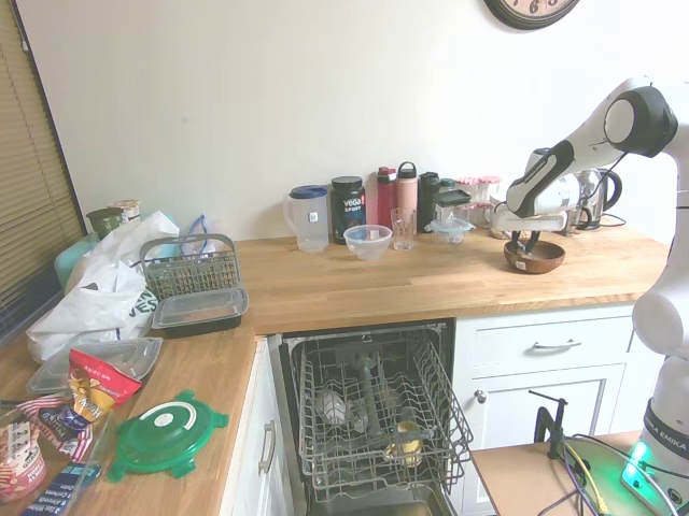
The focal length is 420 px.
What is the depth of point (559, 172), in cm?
92.2
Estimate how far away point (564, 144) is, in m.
0.896
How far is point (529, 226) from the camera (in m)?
1.242
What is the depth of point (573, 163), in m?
0.894
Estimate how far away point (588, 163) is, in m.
0.884
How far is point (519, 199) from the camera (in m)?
1.044
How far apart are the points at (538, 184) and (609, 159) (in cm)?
14.9
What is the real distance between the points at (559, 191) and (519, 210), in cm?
10.1
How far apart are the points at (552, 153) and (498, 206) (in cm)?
31.2
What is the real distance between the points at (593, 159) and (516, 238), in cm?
43.6
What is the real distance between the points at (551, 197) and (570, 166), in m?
0.147
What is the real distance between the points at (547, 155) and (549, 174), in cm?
4.3
